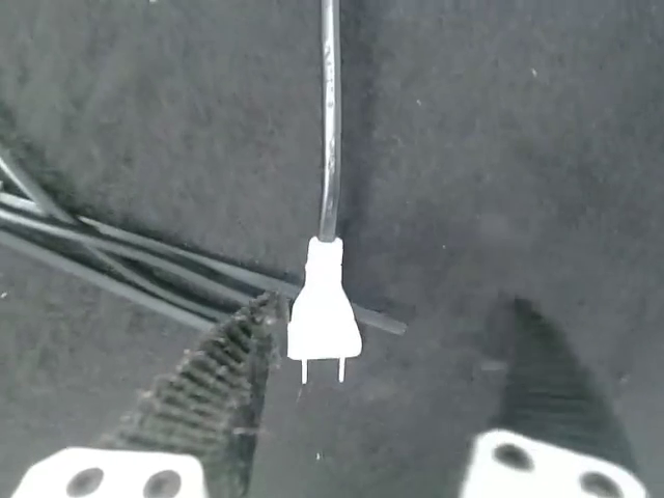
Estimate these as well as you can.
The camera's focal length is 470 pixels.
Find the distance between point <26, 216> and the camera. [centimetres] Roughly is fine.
14

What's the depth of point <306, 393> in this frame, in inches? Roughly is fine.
7

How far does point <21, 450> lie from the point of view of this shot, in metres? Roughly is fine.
0.17

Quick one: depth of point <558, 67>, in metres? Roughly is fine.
0.14

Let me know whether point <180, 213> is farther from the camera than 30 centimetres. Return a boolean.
False

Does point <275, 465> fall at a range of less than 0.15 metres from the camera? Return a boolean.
False

